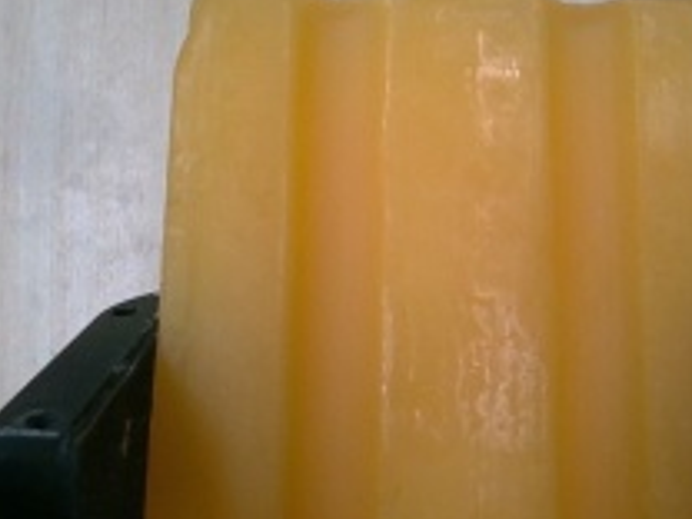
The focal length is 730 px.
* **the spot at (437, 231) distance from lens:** 74 mm
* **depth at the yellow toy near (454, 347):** 72 mm
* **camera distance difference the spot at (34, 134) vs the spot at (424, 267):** 110 mm
